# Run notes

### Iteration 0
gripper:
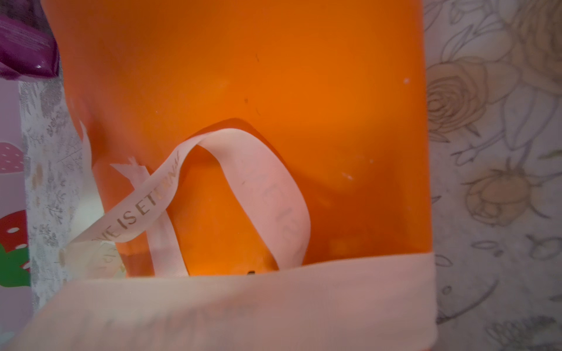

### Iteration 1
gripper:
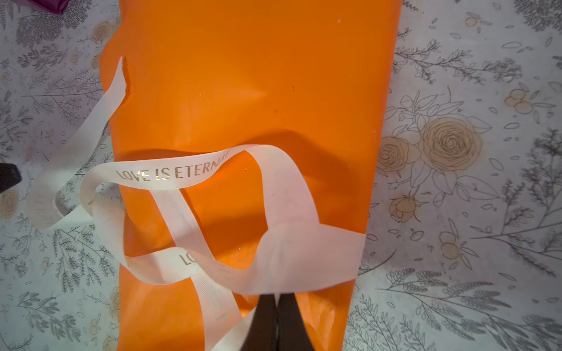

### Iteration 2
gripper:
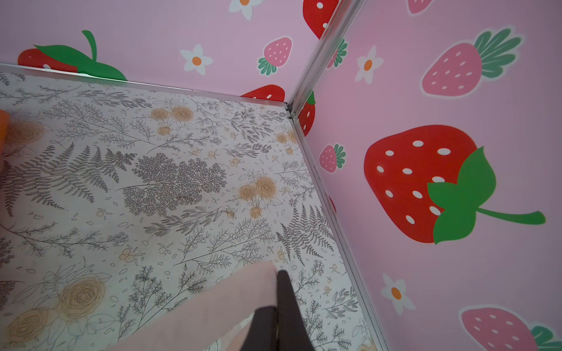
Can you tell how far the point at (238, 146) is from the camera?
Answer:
It's roughly 41.6 centimetres from the lens.
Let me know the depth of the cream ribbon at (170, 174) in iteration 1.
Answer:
Around 16.0 centimetres.
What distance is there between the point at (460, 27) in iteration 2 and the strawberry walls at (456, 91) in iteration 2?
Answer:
That's roughly 7.7 centimetres.
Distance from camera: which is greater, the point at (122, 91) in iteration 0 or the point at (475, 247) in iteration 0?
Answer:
The point at (122, 91) in iteration 0 is further away.
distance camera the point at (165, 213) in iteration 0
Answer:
13.8 centimetres or so.
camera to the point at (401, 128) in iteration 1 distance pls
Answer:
It's roughly 15.6 centimetres from the lens.
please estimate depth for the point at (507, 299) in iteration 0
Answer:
I'd say 7.2 centimetres.
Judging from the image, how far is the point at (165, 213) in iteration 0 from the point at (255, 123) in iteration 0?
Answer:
That's roughly 9.5 centimetres.
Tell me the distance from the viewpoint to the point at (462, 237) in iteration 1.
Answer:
Estimated at 13.7 centimetres.
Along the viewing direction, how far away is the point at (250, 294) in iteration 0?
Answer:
That's 5.8 centimetres.
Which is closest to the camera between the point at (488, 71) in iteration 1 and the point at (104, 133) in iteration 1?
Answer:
Should be the point at (488, 71) in iteration 1.
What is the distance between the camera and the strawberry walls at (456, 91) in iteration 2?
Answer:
Maybe 26.6 centimetres.
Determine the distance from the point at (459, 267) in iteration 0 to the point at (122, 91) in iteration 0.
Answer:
About 21.6 centimetres, straight-line.
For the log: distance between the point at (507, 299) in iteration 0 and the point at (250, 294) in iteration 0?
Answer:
About 9.4 centimetres.
